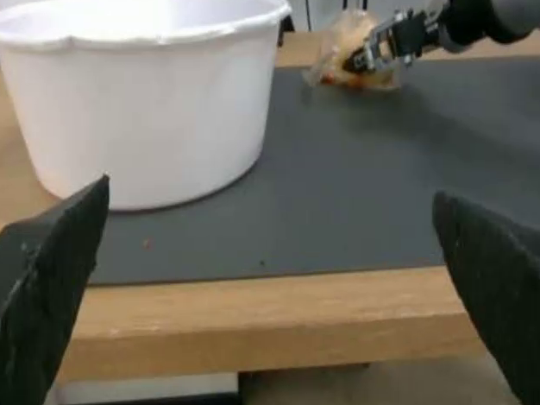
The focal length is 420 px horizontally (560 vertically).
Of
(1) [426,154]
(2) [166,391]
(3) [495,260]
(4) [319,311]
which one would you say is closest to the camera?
(3) [495,260]

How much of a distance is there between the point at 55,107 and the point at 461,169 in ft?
0.958

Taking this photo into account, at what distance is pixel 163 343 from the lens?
22.3 centimetres

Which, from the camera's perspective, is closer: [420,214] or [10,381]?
[10,381]

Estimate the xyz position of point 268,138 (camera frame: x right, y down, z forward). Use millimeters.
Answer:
(-2, -44, 384)

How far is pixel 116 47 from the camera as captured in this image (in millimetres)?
225

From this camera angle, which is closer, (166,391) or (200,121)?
(200,121)

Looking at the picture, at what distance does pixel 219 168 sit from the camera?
0.301 m

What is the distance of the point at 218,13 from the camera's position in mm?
397

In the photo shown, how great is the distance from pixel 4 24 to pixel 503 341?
0.362 m

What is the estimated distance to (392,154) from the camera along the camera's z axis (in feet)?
1.170

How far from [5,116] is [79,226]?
1.421 ft

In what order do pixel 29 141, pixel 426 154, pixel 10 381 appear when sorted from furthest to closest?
pixel 426 154, pixel 29 141, pixel 10 381

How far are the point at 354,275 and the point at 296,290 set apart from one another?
36mm

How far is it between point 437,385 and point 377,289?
1174 mm

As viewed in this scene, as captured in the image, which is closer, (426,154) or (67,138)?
(67,138)

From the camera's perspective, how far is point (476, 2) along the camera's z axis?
1.160 ft

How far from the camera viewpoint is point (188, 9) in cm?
41.1

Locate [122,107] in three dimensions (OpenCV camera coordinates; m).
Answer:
(-0.089, -0.043, 0.246)

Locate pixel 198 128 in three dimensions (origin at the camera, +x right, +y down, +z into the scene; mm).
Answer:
(-47, -37, 273)

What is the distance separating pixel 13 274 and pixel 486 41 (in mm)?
736

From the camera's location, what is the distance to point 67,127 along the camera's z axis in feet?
0.830

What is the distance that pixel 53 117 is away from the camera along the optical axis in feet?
0.828
